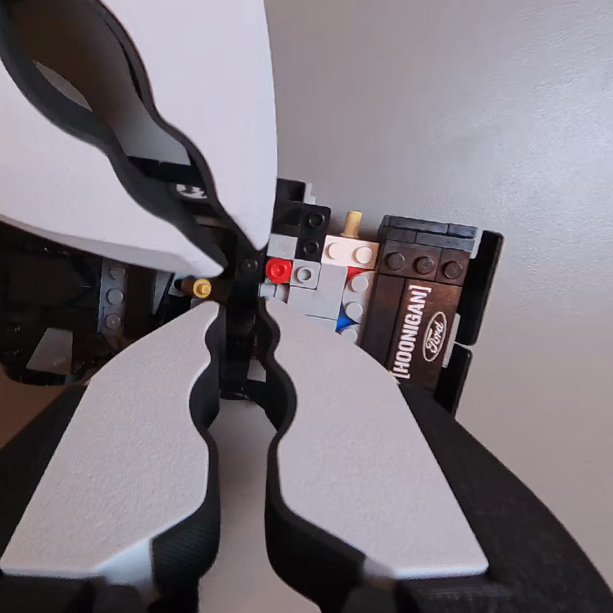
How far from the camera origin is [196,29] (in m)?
0.080

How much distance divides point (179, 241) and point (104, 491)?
0.176ft

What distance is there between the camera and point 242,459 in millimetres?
183

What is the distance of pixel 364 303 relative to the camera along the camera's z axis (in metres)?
0.150

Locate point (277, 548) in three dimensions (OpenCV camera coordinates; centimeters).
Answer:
(-0.5, 3.8, 7.3)

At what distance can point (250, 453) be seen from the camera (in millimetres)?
182

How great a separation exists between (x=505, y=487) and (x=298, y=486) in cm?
3.2

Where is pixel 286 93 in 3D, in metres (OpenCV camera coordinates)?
(-0.008, -0.067, 0.160)

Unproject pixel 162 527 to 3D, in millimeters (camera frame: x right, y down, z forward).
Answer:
(-21, 31, 64)

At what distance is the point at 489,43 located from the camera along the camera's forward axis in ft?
0.522

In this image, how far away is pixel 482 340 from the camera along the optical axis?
6.93 inches

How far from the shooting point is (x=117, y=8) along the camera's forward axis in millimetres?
74

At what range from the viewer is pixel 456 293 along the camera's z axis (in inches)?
5.68

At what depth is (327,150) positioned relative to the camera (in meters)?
0.163

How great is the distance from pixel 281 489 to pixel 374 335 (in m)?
0.082
